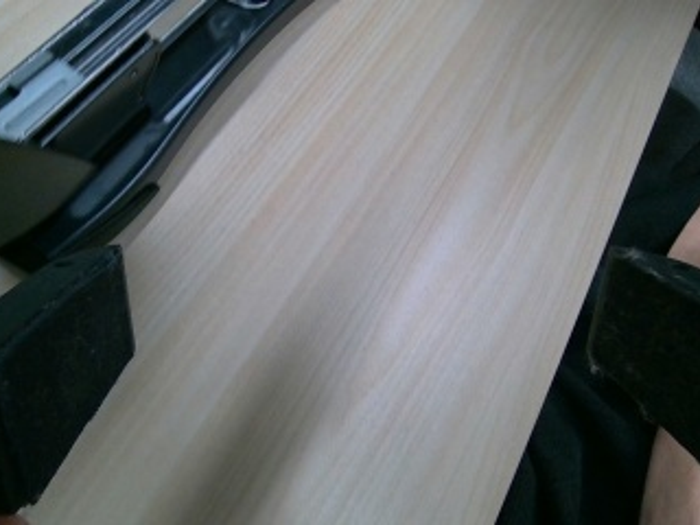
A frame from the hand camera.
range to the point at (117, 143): 0.155 metres
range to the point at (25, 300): 0.067 metres
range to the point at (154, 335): 0.157 metres
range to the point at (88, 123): 0.135 metres
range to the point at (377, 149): 0.199 metres
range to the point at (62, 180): 0.119 metres
